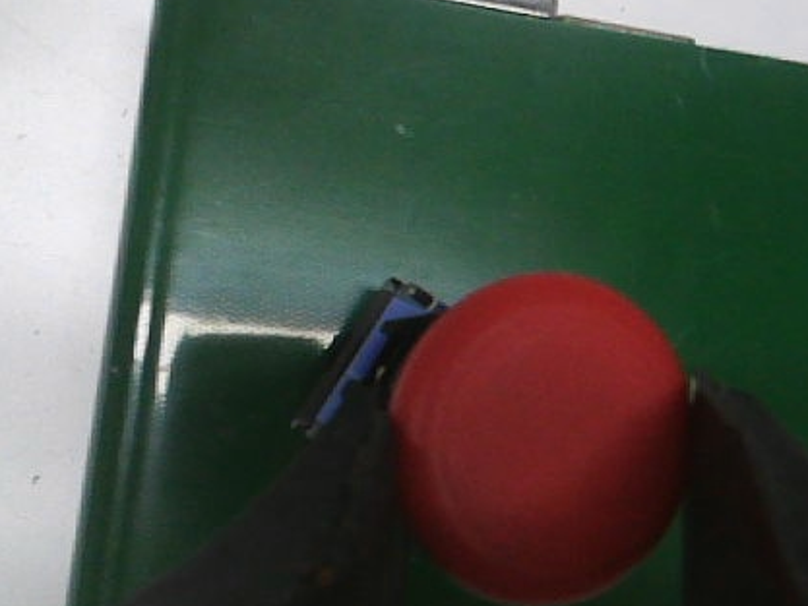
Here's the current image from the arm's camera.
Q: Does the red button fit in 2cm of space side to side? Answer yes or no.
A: No.
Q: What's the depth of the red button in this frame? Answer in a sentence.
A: The range from the camera to the red button is 11.6cm.
